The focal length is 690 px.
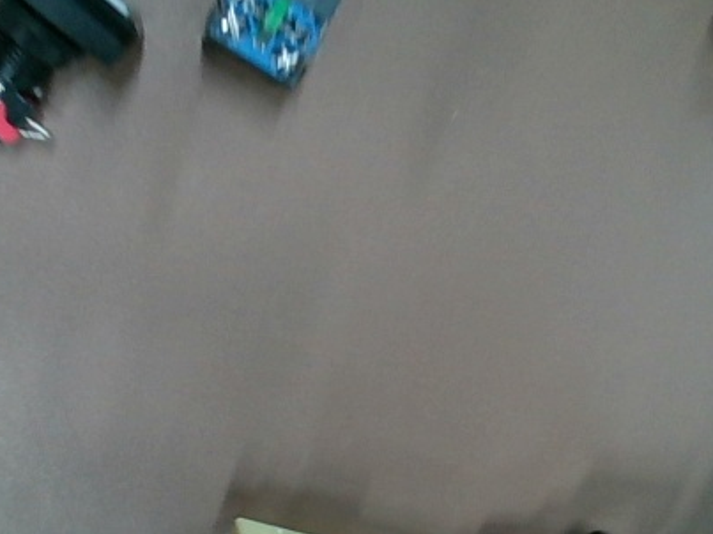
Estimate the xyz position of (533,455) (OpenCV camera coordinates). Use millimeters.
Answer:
(84, 91, 334)

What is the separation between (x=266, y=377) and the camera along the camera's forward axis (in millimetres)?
281

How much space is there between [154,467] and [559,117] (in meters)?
0.222

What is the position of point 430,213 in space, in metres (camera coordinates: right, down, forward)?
(0.030, -0.022, 0.287)

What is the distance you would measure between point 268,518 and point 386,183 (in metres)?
0.156

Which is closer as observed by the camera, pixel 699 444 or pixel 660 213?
pixel 660 213

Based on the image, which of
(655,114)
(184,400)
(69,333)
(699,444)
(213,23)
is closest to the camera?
(213,23)

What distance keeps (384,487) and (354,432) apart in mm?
34

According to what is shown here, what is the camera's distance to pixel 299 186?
0.876 ft

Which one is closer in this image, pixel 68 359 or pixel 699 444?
pixel 68 359

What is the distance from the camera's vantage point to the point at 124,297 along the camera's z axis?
25.5cm

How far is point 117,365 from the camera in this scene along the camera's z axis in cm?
26.0

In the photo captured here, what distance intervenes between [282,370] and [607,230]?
0.512 ft

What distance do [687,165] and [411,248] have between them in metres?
0.131

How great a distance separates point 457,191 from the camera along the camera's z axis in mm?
289

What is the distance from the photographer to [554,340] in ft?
1.055

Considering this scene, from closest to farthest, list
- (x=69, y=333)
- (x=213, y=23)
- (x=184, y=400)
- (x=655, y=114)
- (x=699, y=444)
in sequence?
1. (x=213, y=23)
2. (x=69, y=333)
3. (x=184, y=400)
4. (x=655, y=114)
5. (x=699, y=444)

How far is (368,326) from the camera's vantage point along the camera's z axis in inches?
11.44

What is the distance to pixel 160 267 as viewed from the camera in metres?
0.257

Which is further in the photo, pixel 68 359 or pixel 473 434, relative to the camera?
pixel 473 434

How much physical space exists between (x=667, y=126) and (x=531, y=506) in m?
0.187

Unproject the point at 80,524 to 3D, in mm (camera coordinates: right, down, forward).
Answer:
(-116, 108, 271)

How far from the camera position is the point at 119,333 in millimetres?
258
